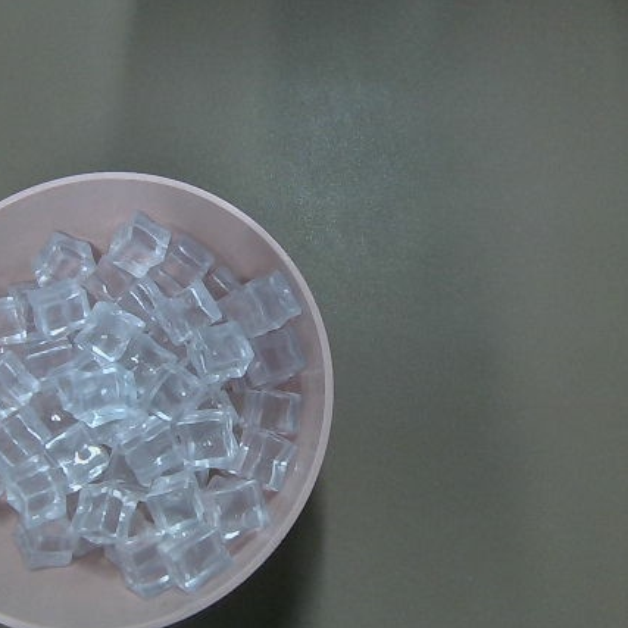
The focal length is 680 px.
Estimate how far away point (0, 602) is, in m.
0.281
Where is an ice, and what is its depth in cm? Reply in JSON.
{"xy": [65, 258], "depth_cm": 34.1}
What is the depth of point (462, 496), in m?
0.369
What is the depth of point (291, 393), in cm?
33.5
